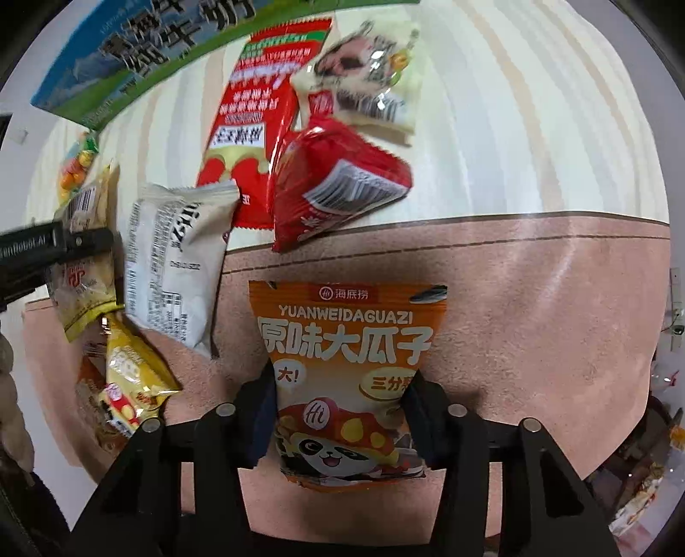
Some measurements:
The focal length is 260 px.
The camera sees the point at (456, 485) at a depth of 4.7 cm.
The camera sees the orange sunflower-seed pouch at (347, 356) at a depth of 9.1 cm.
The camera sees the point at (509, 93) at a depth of 9.5 cm.
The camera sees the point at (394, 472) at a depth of 9.7 cm.
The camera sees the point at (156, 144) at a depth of 12.4 cm.
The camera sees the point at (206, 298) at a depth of 12.2 cm.
